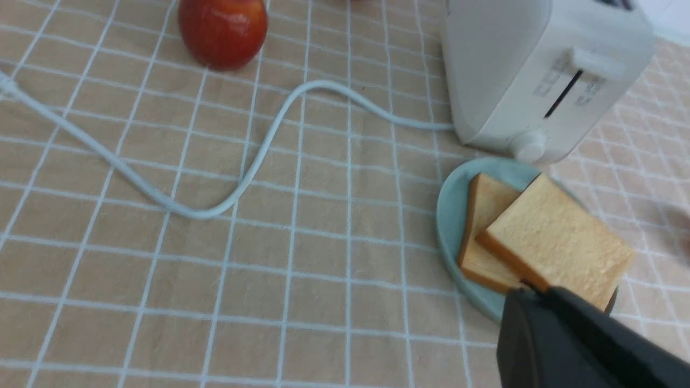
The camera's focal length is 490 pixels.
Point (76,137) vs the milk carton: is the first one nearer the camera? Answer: I can't tell, because I don't see any milk carton.
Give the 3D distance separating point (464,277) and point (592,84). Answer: about 8.3 in
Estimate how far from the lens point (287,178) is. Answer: about 16.5 in
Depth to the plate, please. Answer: about 17.3 in
